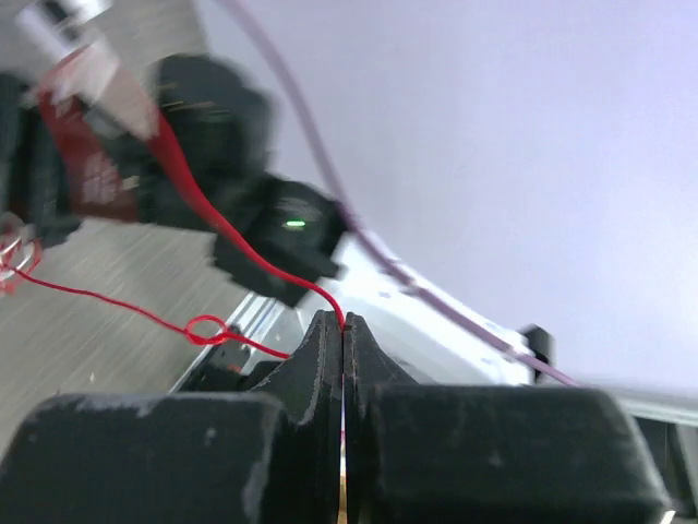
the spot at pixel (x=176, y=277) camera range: 52.8 centimeters
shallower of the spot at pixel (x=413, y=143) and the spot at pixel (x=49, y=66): the spot at pixel (x=49, y=66)
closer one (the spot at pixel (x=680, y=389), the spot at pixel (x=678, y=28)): the spot at pixel (x=678, y=28)
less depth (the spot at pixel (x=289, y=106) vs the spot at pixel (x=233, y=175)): the spot at pixel (x=233, y=175)
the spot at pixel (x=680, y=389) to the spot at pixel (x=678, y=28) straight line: 54.8 centimeters
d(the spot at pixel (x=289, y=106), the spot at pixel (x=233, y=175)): 39.5 centimeters
